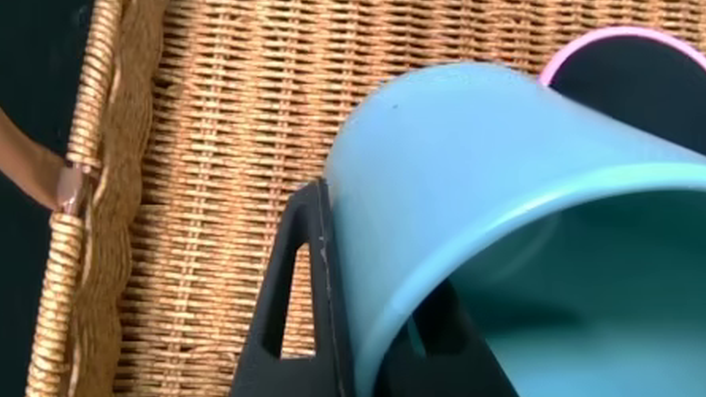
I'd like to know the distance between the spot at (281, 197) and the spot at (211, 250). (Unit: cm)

4 cm

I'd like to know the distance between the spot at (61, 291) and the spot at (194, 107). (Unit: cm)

11 cm

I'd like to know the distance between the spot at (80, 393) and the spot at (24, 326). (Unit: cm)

7 cm

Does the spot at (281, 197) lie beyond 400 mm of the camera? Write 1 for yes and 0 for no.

0

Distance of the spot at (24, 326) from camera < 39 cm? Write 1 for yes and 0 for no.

1

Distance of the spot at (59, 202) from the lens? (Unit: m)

0.15 m

